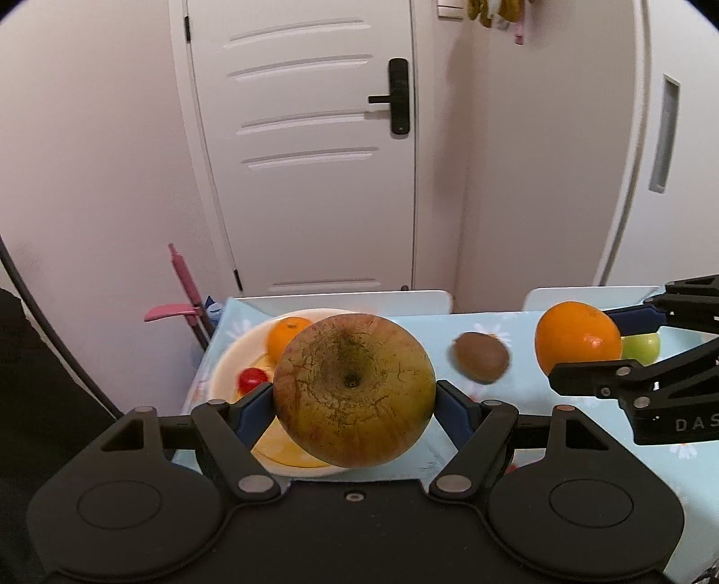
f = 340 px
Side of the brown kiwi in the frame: right.
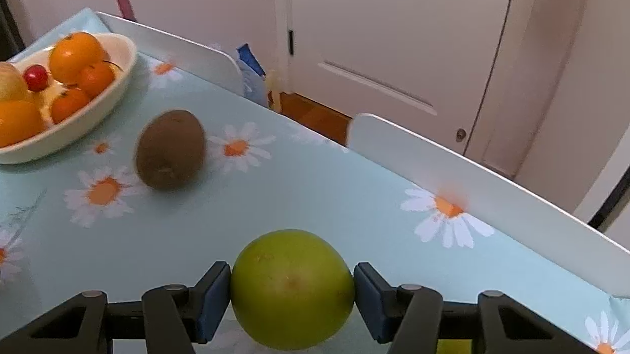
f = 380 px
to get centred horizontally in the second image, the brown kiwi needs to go right.
